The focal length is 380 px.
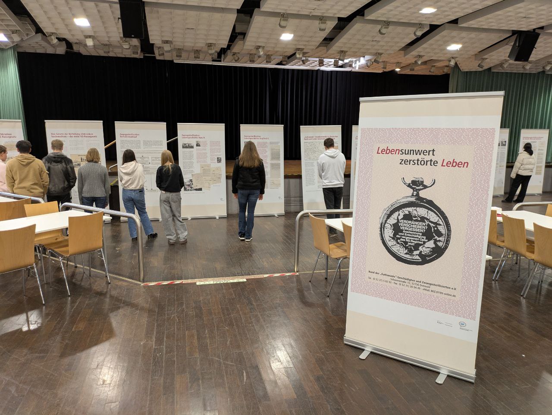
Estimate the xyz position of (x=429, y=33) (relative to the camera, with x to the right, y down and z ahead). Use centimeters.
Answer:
(333, -378, 828)

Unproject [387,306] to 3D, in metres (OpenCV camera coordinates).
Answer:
(0.84, 0.74, 2.86)

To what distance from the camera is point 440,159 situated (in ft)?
8.36

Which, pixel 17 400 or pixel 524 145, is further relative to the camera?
pixel 524 145

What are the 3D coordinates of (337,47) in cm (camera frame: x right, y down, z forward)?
(133, -348, 831)

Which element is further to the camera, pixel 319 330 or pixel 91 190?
pixel 91 190

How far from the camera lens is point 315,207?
8250 millimetres

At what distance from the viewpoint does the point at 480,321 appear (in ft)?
11.8

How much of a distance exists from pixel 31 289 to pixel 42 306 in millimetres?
581

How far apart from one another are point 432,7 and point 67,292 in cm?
640

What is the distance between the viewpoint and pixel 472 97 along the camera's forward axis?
93.4 inches

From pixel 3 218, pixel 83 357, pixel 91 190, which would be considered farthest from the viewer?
pixel 91 190

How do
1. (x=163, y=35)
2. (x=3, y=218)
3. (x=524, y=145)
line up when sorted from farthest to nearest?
1. (x=524, y=145)
2. (x=163, y=35)
3. (x=3, y=218)

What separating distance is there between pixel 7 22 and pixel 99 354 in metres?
6.71

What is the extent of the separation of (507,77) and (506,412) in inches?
492

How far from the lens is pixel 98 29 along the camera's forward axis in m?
6.96

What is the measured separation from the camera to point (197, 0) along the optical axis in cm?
554

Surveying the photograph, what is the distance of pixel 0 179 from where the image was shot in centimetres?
600

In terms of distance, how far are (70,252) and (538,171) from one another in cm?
1184

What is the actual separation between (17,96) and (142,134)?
160 inches

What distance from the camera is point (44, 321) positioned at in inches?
135

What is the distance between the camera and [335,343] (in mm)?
3137

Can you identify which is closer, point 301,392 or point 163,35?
point 301,392
